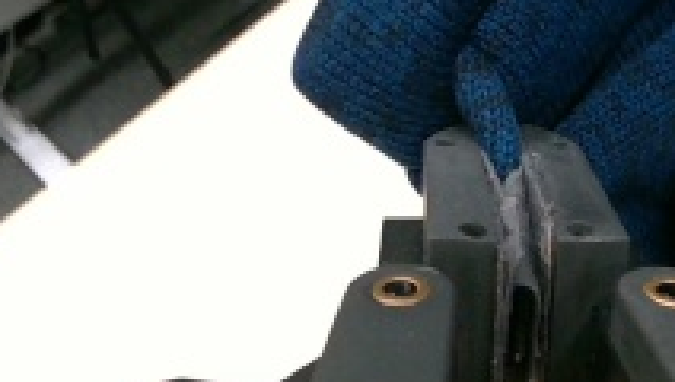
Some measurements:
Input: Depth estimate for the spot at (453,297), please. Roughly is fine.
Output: The estimated depth of the spot at (453,297) from the camera is 68 mm.
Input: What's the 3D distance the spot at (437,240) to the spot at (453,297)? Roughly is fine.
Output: A string stretched from the spot at (437,240) to the spot at (453,297) would measure 7 mm.
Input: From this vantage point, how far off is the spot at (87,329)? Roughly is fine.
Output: Measured from the camera, the spot at (87,329) is 359 mm away.
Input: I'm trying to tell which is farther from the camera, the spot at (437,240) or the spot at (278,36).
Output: Of the pair the spot at (437,240) and the spot at (278,36), the one farther out is the spot at (278,36).
